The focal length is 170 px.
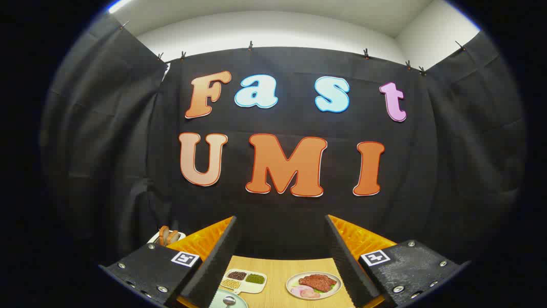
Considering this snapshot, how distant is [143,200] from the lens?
2.550 feet

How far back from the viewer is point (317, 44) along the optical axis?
2.786 feet

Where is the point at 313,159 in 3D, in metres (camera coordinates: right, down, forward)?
(0.179, 0.031, 0.746)

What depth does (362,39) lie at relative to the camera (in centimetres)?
84.3

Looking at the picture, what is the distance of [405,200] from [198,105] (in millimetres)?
1288

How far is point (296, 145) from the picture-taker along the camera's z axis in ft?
2.487

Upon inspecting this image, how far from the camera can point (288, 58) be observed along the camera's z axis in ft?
2.627

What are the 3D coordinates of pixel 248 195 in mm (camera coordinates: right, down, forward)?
(-123, 228, 782)

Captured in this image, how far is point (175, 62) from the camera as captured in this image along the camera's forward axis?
0.896 m

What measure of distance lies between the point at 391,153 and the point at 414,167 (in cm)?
19.1

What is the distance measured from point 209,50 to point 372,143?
123.2cm

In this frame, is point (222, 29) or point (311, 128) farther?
point (222, 29)

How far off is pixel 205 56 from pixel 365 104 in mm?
1042

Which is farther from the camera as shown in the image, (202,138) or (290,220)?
(202,138)

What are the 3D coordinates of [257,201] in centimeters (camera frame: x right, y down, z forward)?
(-7.7, 26.1, 77.5)

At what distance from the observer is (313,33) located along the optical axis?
2.831 ft

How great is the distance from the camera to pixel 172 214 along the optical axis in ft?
2.800

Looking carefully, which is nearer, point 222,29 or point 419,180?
point 419,180

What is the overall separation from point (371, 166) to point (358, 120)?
0.263m

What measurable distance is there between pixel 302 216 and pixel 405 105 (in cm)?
88.9

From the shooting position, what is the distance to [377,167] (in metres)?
0.708
